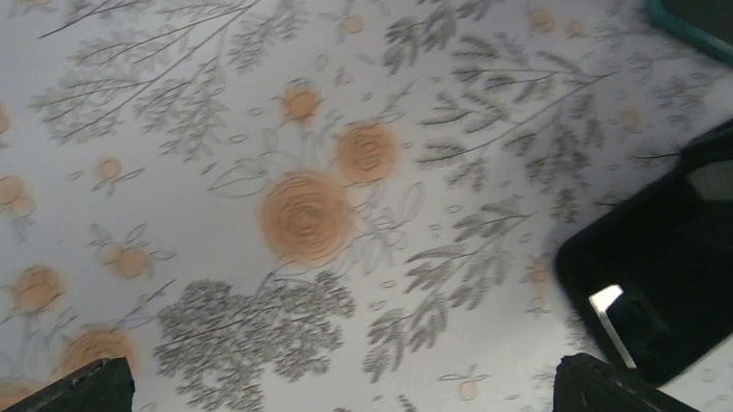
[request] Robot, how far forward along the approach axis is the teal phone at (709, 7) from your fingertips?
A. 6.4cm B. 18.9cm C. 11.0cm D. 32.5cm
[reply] B
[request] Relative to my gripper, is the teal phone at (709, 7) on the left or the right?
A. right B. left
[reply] A
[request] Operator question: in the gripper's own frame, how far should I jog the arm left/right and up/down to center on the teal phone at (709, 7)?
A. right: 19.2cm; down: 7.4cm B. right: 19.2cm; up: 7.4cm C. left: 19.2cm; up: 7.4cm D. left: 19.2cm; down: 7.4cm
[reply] B
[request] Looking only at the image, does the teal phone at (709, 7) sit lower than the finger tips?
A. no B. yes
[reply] A
